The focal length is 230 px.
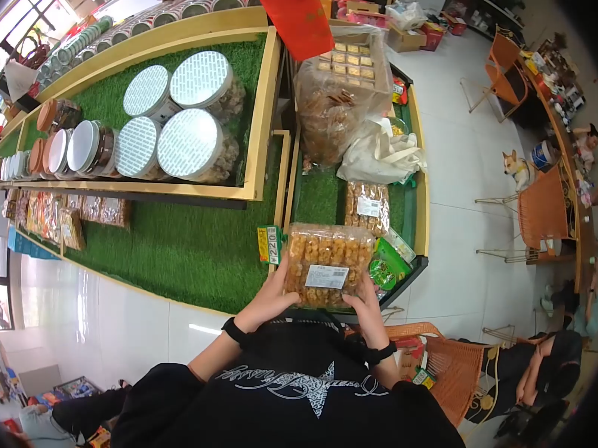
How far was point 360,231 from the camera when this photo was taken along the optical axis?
0.44 metres

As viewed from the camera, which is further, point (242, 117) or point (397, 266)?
point (397, 266)

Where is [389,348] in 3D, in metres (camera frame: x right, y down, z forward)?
(0.170, 0.230, 0.355)

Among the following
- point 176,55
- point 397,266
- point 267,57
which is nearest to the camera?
point 267,57

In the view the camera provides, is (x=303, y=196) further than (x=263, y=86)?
Yes

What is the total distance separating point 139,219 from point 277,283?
0.72 m

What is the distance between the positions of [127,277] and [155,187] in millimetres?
679

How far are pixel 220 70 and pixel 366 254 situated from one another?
40.6 cm

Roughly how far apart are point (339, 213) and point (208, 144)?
2.057ft

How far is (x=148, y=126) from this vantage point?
26.4 centimetres

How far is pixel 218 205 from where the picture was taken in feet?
1.21

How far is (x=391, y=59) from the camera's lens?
1.79m

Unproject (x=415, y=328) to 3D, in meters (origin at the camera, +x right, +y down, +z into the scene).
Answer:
(0.441, 0.386, 0.710)

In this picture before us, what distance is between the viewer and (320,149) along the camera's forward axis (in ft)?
2.40

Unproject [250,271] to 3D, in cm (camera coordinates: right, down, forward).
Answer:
(-16.0, 15.9, 73.5)

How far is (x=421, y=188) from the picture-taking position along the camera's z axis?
798mm

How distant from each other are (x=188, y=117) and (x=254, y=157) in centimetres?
11.2

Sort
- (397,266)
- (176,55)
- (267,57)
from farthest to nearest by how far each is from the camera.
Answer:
(397,266)
(176,55)
(267,57)

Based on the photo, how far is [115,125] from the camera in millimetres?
366

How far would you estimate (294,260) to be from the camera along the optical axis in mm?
441

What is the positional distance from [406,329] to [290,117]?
0.84 metres

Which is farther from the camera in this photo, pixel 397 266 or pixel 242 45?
pixel 397 266

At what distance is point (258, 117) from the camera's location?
31.0cm
